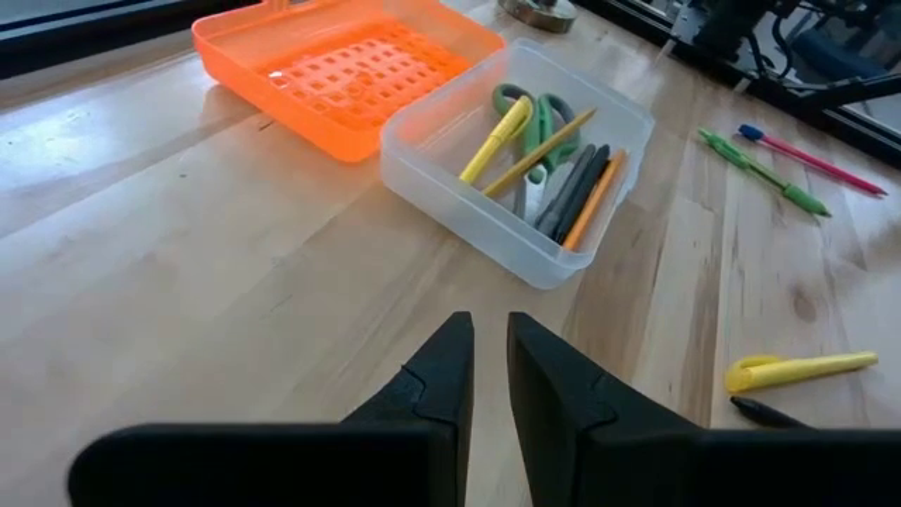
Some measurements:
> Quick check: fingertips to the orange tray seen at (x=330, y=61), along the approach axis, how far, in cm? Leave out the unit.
26.9
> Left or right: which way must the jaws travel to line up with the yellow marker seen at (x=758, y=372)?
right
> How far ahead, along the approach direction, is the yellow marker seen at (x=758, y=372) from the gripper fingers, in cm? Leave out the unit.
11.9
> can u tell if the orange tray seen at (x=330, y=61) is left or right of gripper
left
